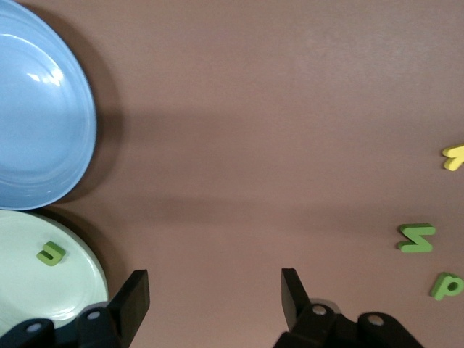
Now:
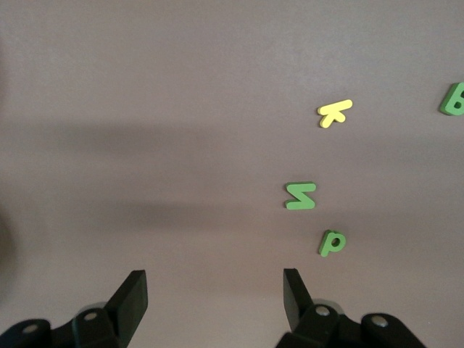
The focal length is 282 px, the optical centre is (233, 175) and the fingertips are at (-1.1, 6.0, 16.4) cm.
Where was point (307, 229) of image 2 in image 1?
[420, 271]
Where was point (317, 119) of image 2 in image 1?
[442, 161]
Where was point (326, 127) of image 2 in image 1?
[453, 170]
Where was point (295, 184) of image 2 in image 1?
[412, 227]
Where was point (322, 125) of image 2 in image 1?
[449, 167]
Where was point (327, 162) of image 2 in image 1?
[449, 205]
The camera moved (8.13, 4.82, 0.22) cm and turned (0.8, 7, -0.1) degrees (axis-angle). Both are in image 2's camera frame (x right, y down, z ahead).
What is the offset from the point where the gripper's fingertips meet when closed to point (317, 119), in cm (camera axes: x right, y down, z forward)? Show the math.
Same point in image 1: (442, 161)
Lens distortion: small
Corrected for the turn = (442, 161) rotated by (-0.8, -7, 0.1) degrees = (393, 166)
Disparity in x = 393 − 317 = 76 px
Pixels from centre = 393 − 233 = 160 px
Depth = (focal length × move right − pixels from centre × move ahead) ÷ disparity = (282 × 8.13 − 160 × 0.22) ÷ 76 = (2292.66 − 35.2) ÷ 76 = 2257.46 ÷ 76 = 29.7 cm
Right of the camera = (x − centre x) × depth ÷ focal length = (317 − 233) × 29.7 ÷ 282 = 8.8 cm
Down from the camera = (y − centre y) × depth ÷ focal length = (119 − 175) × 29.7 ÷ 282 = -5.9 cm
From the fingertips = (right, down, depth) − fingertips = (8.8, -5.9, 29.7) − (-1.1, 6.0, 16.4) = (9.9, -11.9, 13.3) cm
Is that point where the fingertips would close? no
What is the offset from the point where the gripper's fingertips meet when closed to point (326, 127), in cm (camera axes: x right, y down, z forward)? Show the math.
Same point in image 1: (453, 170)
Lens distortion: small
Corrected for the turn = (453, 170) rotated by (-0.8, -7, 0.1) degrees = (402, 175)
Disparity in x = 402 − 326 = 76 px
Pixels from centre = 402 − 233 = 169 px
Depth = (focal length × move right − pixels from centre × move ahead) ÷ disparity = (282 × 8.13 − 169 × 0.22) ÷ 76 = (2292.66 − 37.18) ÷ 76 = 2255.48 ÷ 76 = 29.7 cm
Right of the camera = (x − centre x) × depth ÷ focal length = (326 − 233) × 29.7 ÷ 282 = 9.8 cm
Down from the camera = (y − centre y) × depth ÷ focal length = (127 − 175) × 29.7 ÷ 282 = -5.1 cm
From the fingertips = (right, down, depth) − fingertips = (9.8, -5.1, 29.7) − (-1.1, 6.0, 16.4) = (10.9, -11.1, 13.3) cm
Is that point where the fingertips would close? no
